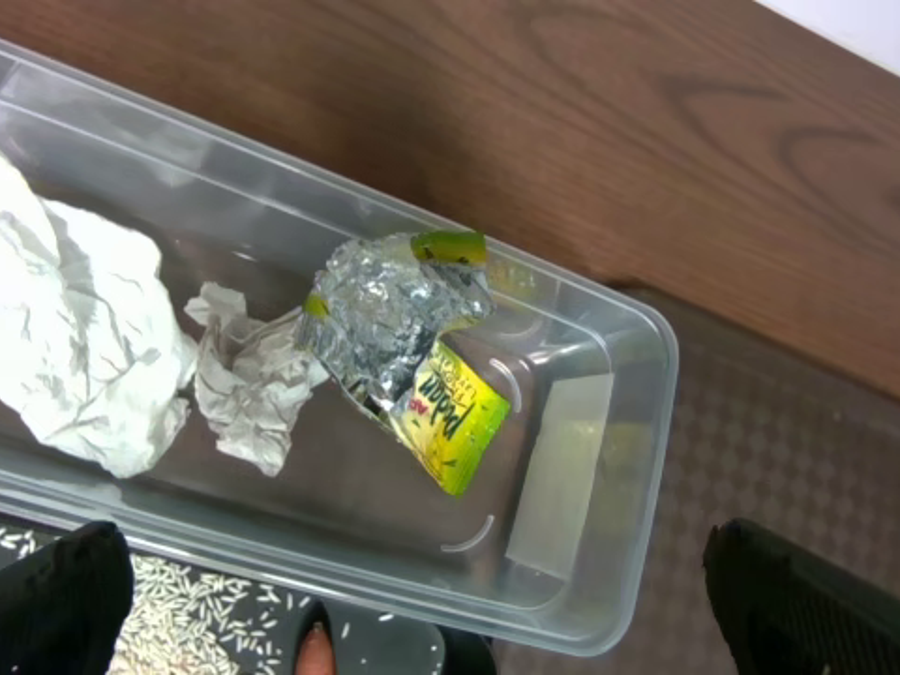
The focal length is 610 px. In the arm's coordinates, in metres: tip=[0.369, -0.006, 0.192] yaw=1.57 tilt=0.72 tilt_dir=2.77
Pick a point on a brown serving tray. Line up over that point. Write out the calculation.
Brown serving tray: pixel (805, 456)
Where the gripper would land: (282, 495)
Offset right in the image ~ 0.312 m
Offset up in the image ~ 0.020 m
Image right, in the arm's axes = (cos(yaw), sin(yaw)) = (cos(1.57), sin(1.57)) = (0.001, 1.000)
Image up, in the arm's axes = (-sin(yaw), cos(yaw)) = (-1.000, 0.001)
Move = offset right * image right + offset up * image up = 0.312 * (0.001, 1.000) + 0.020 * (-1.000, 0.001) = (-0.020, 0.312) m
Target = tip + move = (0.369, -0.006) + (-0.020, 0.312) = (0.349, 0.306) m
Length of the move = sqrt((-0.020)**2 + 0.312**2) = 0.313 m
Lined up to begin with (within 0.02 m)? 0.313 >= 0.02, so no
